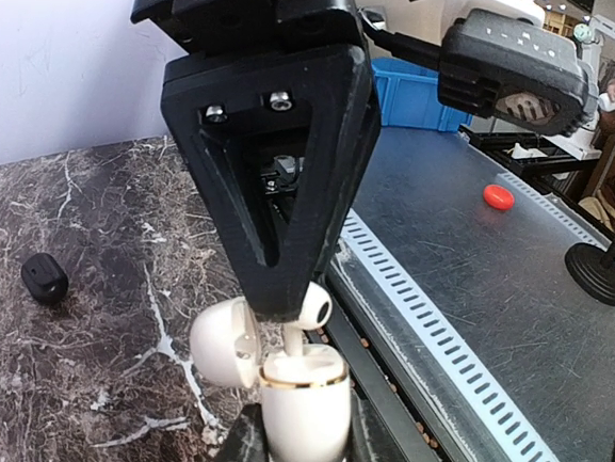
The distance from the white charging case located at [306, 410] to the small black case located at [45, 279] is 12.0 inches.
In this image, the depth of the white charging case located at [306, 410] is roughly 2.9 inches.
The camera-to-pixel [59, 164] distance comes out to 18.5 inches.
